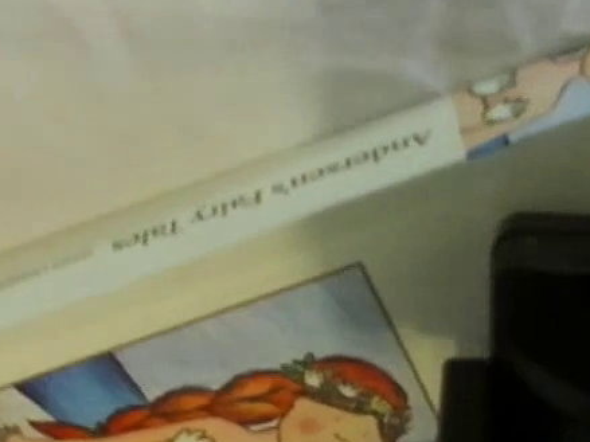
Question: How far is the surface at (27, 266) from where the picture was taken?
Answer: 0.181 m

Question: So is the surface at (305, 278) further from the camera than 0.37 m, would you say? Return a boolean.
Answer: false

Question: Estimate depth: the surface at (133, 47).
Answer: 0.165 m

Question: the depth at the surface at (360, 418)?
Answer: 0.182 m

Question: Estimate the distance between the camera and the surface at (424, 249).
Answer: 0.166 m

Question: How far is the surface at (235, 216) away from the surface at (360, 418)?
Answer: 0.045 m

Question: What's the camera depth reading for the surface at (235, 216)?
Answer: 0.170 m

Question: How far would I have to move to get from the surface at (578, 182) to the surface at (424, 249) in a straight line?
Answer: 0.028 m

